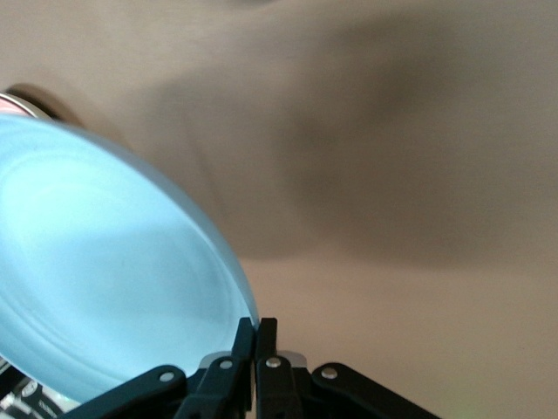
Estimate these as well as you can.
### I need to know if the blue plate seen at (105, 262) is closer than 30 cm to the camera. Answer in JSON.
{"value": true}

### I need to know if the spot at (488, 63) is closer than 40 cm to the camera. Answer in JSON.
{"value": true}

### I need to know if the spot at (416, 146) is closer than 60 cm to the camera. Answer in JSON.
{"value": true}

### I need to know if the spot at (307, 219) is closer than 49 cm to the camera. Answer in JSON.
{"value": true}

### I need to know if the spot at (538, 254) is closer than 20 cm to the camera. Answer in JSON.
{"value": false}

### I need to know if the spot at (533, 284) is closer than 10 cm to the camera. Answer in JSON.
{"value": false}

